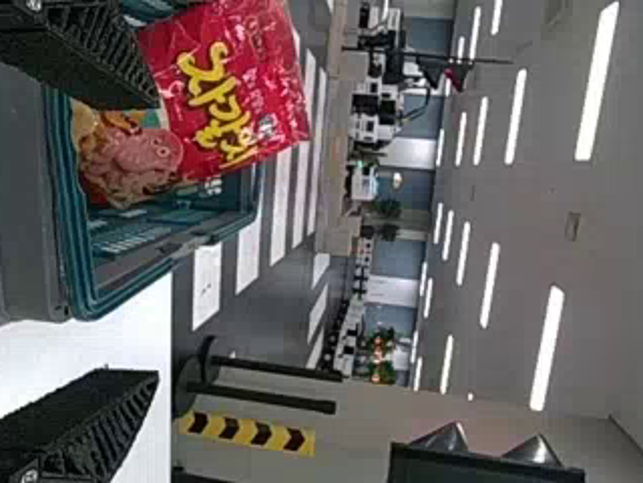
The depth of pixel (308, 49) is 4.75 m.
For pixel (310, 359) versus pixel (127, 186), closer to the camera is pixel (127, 186).
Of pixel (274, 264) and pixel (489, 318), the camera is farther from pixel (489, 318).
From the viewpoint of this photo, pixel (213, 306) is 2.89 m away.
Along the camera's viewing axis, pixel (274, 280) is 4.43 m out.
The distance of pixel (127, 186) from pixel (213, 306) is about 2.59 m.
